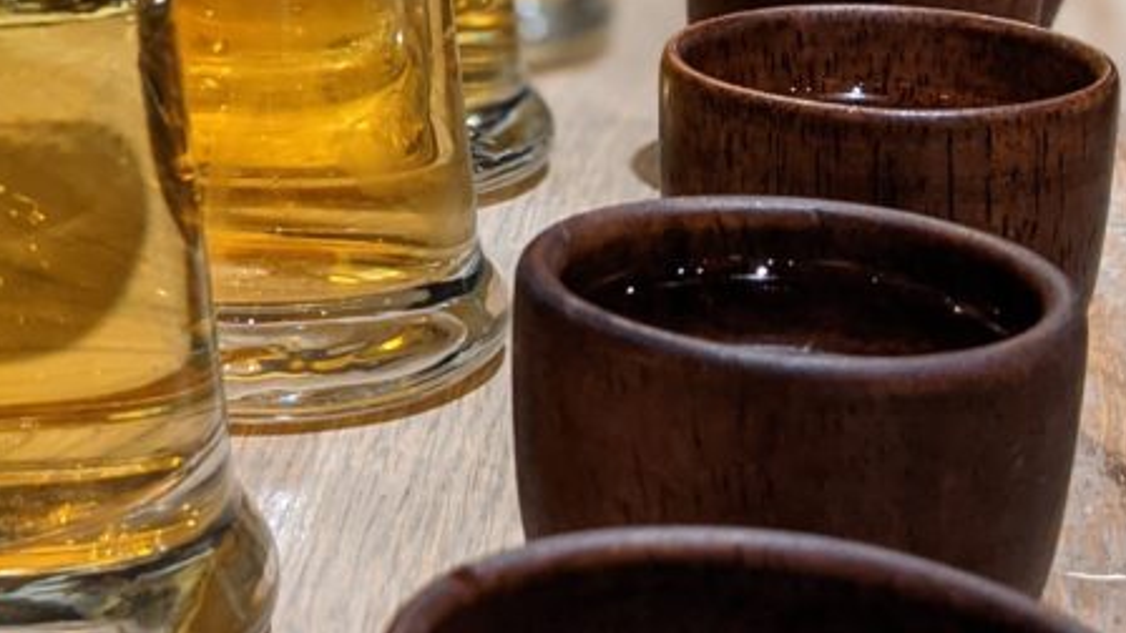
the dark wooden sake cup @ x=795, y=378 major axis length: 2.0 inches
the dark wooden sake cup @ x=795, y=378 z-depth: 15.9 inches
